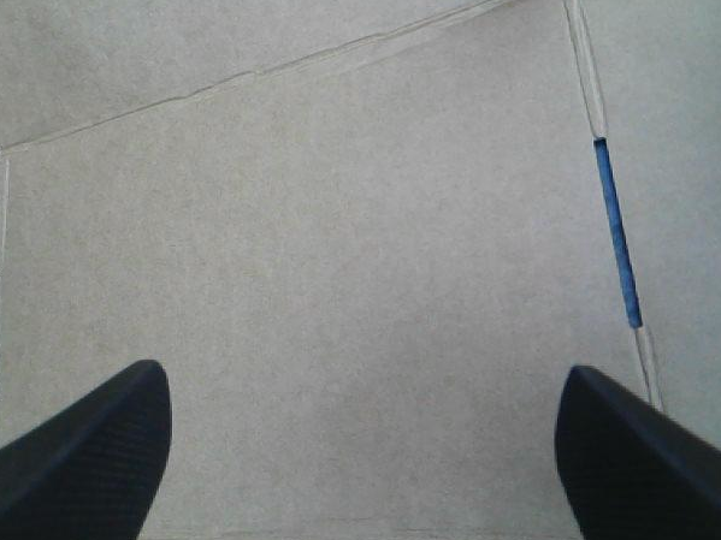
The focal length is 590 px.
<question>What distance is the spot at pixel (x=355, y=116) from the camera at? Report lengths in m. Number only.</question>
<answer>0.226</answer>
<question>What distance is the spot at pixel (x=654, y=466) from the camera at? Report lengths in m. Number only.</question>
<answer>0.089</answer>
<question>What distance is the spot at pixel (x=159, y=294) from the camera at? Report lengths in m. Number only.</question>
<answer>0.252</answer>
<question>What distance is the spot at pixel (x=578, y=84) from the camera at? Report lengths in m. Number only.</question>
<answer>0.197</answer>
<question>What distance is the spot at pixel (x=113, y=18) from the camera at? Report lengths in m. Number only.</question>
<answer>0.275</answer>
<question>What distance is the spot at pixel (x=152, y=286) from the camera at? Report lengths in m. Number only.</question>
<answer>0.254</answer>
